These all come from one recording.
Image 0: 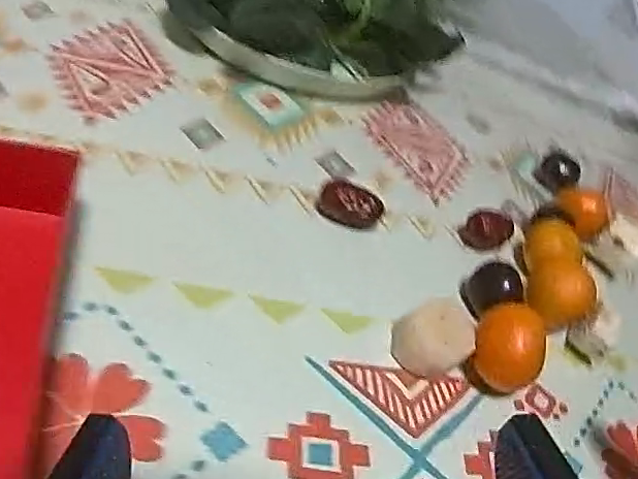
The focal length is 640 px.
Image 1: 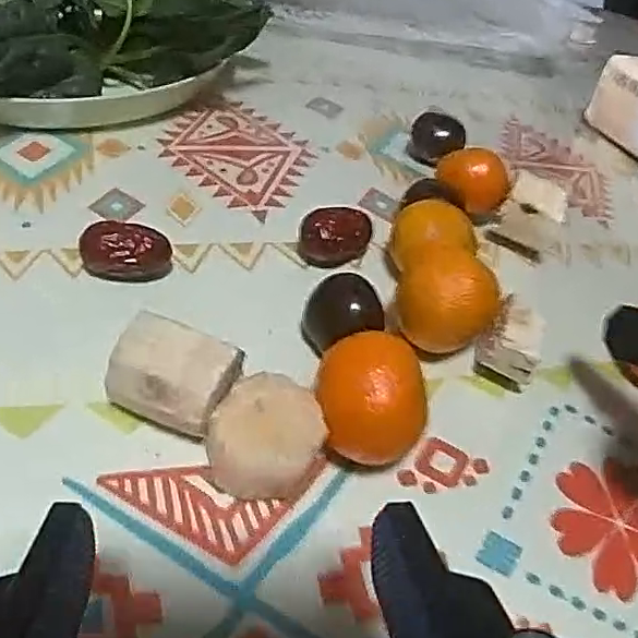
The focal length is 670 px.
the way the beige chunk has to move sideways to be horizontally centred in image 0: left.
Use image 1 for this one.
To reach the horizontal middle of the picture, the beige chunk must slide right.
